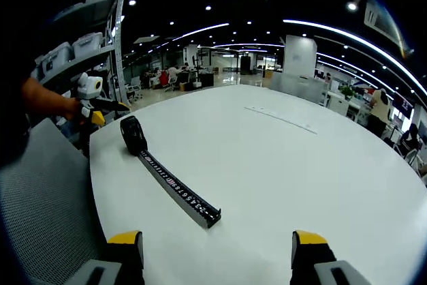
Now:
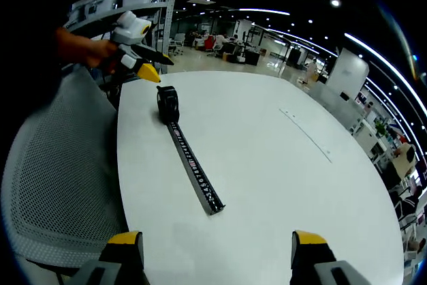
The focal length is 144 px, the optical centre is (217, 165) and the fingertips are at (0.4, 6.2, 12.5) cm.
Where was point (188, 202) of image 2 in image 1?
[178, 219]
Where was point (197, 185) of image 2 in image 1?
[182, 201]
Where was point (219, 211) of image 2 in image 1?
[217, 221]
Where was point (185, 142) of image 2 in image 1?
[158, 164]
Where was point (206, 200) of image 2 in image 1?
[198, 213]
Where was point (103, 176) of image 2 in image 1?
[88, 224]
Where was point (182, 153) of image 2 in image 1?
[157, 175]
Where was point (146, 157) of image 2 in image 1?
[122, 190]
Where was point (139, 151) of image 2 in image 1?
[115, 185]
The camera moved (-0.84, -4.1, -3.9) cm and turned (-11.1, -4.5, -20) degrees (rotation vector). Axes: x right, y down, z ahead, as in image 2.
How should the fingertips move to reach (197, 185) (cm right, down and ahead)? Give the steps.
In image 1: (182, 201)
Lens distortion: small
Corrected for the turn = (182, 201) rotated by (11.1, 4.5, 20) degrees = (189, 161)
Disparity in y = 161 - 185 = -24 px
Pixels from centre = 161 - 165 = -4 px
Depth = (focal length × move down - pixels from centre × move ahead) / disparity = (144 × (-4.1) - (-4) × (-3.9)) / (-24) = (-590.4 - 15.6) / (-24) = -606 / (-24) = 25.2 cm
Right of the camera = (x - centre x) × depth / focal length = (197 - 217) × 25.2 / 144 = -3.5 cm
Down from the camera = (y - centre y) × depth / focal length = (185 - 165) × 25.2 / 144 = 3.5 cm
Offset = (right, down, depth) - fingertips = (-3.5, 3.5, 25.2) - (0.4, 6.2, 12.5) = (-3.9, -2.7, 12.7) cm
If I closed now, would that point be between the fingertips? no
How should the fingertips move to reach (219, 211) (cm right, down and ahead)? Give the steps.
In image 1: (217, 221)
Lens distortion: small
Corrected for the turn = (217, 221) rotated by (11.1, 4.5, 20) degrees = (214, 190)
Disparity in y = 190 - 211 = -21 px
Pixels from centre = 190 - 165 = 25 px
Depth = (focal length × move down - pixels from centre × move ahead) / disparity = (144 × (-4.1) - 25 × (-3.9)) / (-21) = (-590.4 - (-97.5)) / (-21) = -492.9 / (-21) = 23.5 cm
Right of the camera ≈ 0.2 cm
Down from the camera ≈ 7.7 cm
Offset = (right, down, depth) - fingertips = (0.2, 7.7, 23.5) - (0.4, 6.2, 12.5) = (-0.2, 1.5, 11.0) cm
If I closed now, would that point be between the fingertips? no
